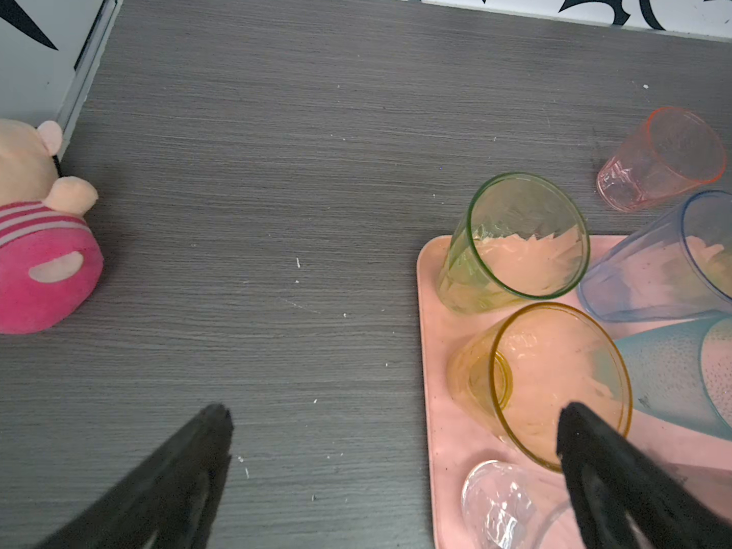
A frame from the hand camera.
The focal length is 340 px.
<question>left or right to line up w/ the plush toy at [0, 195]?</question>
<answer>Left.</answer>
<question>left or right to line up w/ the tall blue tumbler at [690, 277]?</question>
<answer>Right.</answer>
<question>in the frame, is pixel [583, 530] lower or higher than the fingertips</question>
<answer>Lower.</answer>
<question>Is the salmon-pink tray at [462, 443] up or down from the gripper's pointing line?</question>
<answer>Down.</answer>
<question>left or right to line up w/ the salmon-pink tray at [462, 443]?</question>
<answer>Right.</answer>
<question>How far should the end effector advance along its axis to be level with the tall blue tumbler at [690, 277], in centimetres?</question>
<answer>14 cm.</answer>
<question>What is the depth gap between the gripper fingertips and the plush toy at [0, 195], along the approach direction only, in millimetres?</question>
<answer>189 mm.</answer>
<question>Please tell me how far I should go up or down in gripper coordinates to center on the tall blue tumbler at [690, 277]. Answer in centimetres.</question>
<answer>Down by 5 cm.</answer>
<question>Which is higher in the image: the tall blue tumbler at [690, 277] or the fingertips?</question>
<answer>The tall blue tumbler at [690, 277].</answer>
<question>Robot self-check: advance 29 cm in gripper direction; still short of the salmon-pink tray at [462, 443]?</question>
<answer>No.</answer>
